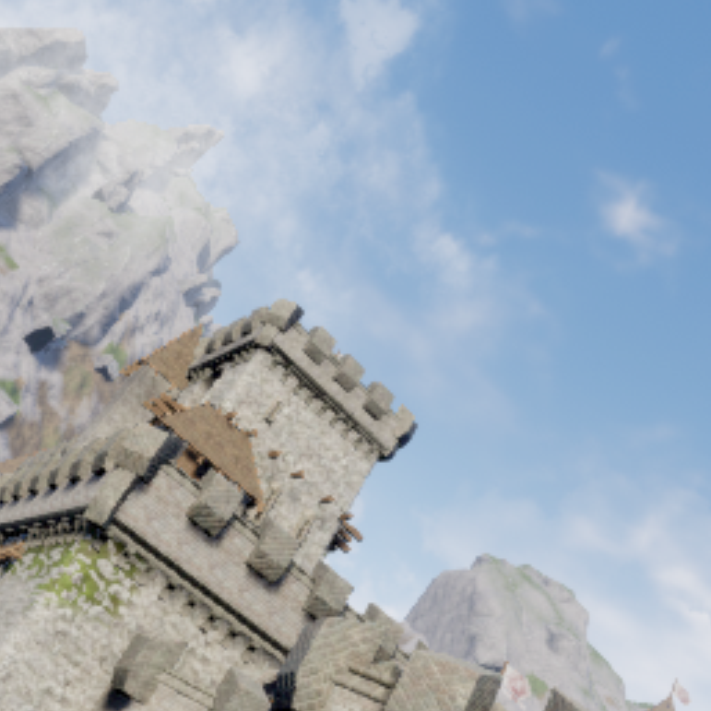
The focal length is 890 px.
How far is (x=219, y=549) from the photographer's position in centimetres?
3299

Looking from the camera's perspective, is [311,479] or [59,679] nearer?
[59,679]

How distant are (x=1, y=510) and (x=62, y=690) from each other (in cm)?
1763

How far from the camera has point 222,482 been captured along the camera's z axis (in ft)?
108

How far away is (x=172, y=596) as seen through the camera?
32.0 meters

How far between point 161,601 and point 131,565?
5.66 feet

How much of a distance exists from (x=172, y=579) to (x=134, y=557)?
5.21 feet

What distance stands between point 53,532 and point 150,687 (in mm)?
8802

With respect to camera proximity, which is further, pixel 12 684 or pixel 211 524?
pixel 211 524

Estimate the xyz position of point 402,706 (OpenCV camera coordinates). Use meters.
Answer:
(0.84, 6.24, 15.58)

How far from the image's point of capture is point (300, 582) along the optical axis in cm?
3453

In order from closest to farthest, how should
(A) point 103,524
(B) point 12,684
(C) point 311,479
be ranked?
(B) point 12,684 < (A) point 103,524 < (C) point 311,479

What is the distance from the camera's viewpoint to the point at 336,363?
5225cm

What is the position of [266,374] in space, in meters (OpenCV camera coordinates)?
(-4.95, 1.26, 50.14)

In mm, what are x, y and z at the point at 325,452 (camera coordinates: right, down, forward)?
(-1715, 5759, 51209)

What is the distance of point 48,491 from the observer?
3912 cm

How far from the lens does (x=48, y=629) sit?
29475 mm

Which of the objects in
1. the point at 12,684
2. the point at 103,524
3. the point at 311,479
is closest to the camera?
the point at 12,684

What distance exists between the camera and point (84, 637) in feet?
98.6

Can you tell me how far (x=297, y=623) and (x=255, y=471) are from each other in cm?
1368

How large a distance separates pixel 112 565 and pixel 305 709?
16.4m

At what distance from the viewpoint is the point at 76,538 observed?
30926 millimetres

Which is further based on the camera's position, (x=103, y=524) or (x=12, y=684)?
(x=103, y=524)
